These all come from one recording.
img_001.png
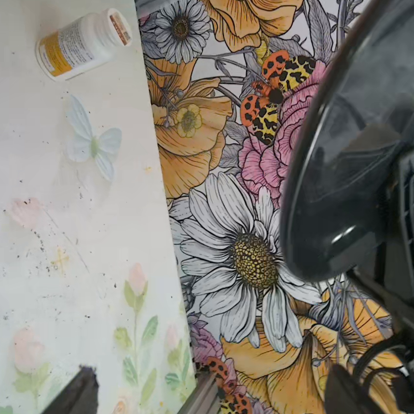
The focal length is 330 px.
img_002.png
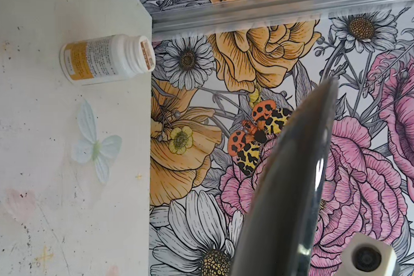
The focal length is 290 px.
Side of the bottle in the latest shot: left.
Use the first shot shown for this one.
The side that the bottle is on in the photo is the left.
